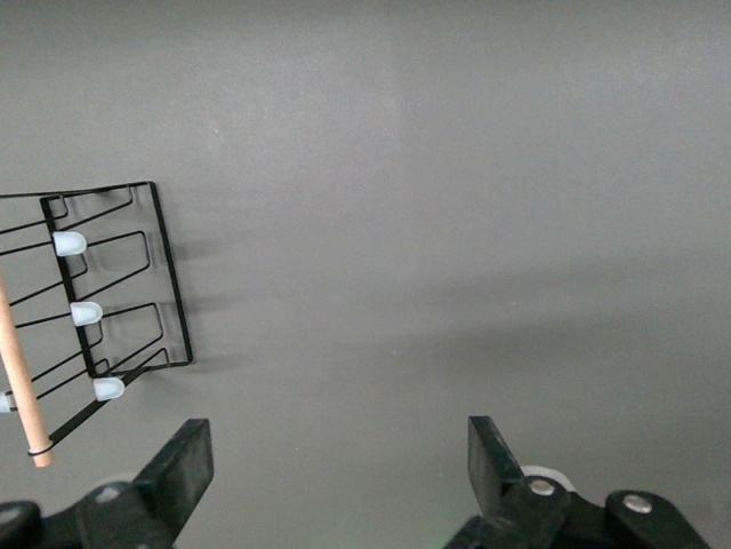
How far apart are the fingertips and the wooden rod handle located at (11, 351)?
35.9cm
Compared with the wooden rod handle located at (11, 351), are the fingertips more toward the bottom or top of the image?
bottom
